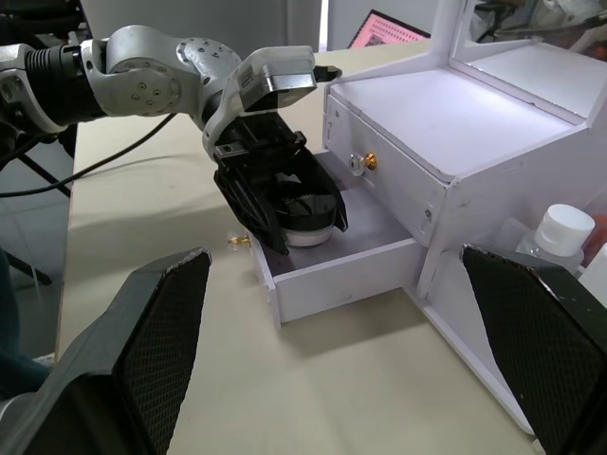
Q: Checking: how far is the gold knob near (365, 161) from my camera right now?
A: 28.2 centimeters
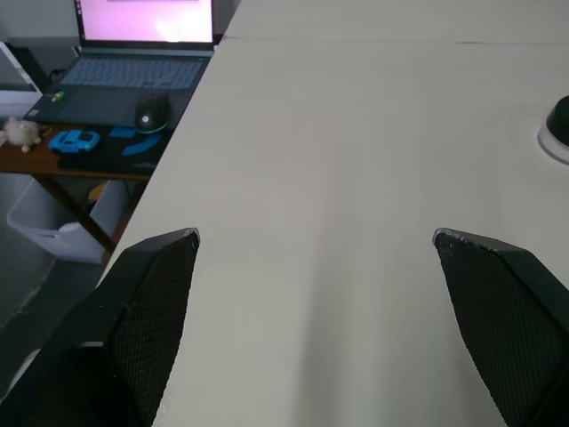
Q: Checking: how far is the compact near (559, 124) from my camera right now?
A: 24.2 centimeters
